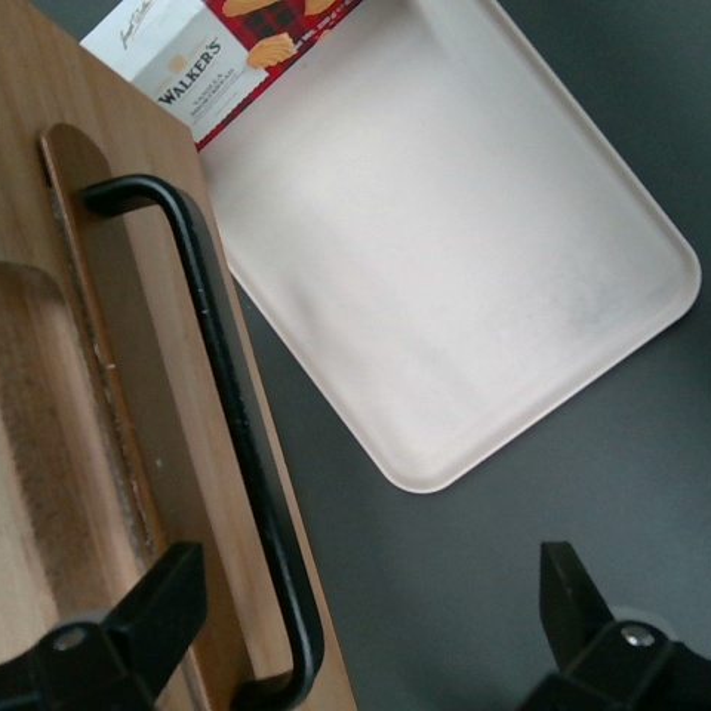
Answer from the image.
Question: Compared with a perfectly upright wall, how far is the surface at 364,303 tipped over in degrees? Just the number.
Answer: 89

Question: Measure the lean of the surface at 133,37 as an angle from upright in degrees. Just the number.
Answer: 87

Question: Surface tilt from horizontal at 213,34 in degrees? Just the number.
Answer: 89

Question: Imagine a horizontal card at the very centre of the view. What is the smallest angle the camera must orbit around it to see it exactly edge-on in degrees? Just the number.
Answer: 76

